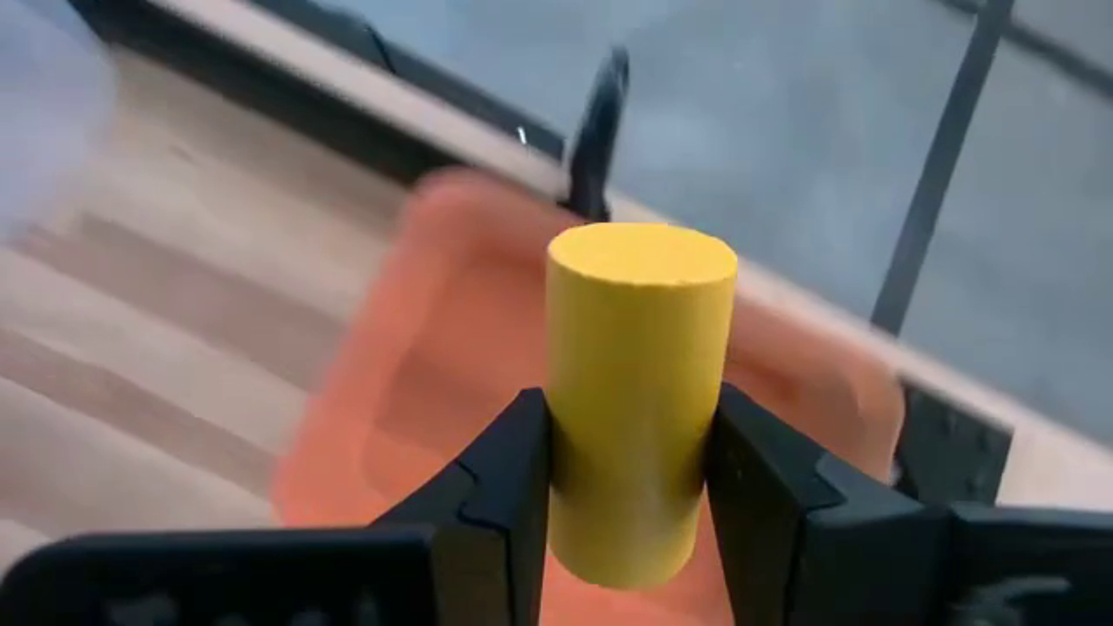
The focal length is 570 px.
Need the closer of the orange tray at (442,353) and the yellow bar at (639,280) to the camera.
The yellow bar is the nearer one.
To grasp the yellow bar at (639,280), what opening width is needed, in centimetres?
About 2.6 centimetres, judging by the image.
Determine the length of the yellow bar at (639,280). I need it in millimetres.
Maybe 64 millimetres.
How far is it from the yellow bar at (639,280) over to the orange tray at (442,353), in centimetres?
About 18.2 centimetres, straight-line.
